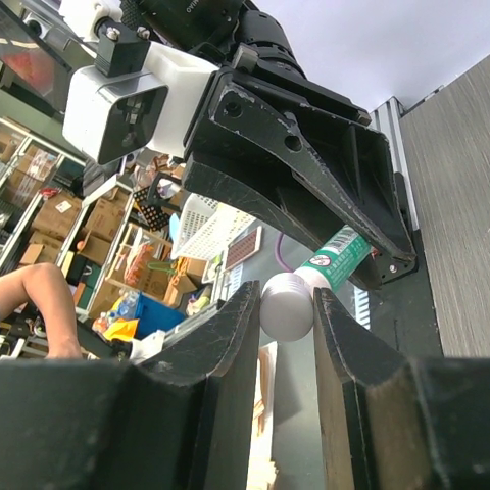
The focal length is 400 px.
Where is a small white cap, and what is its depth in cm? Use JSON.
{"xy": [287, 301], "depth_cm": 13.7}
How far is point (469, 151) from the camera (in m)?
0.588
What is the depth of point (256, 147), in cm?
22.2
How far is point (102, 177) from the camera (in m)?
0.842
